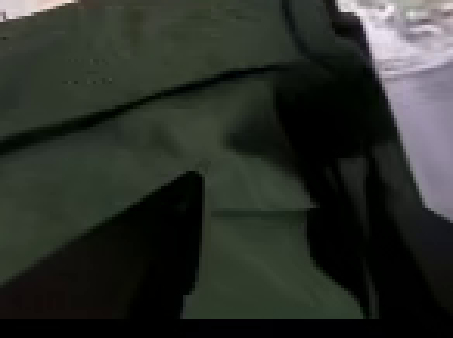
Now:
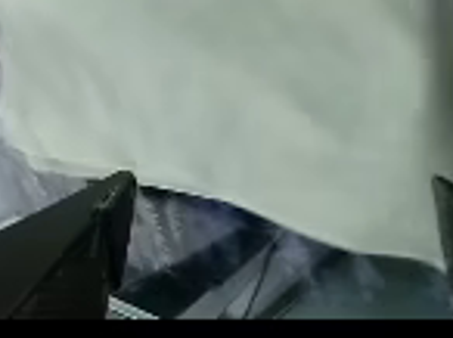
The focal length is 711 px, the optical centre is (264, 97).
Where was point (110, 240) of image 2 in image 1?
on the gripper
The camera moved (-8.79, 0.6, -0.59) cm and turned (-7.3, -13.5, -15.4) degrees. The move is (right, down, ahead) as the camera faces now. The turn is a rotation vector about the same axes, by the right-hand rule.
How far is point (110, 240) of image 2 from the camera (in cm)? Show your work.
Same point in image 1: it moves with the camera, so can't triangulate
Estimated depth ≈ 15.1 cm
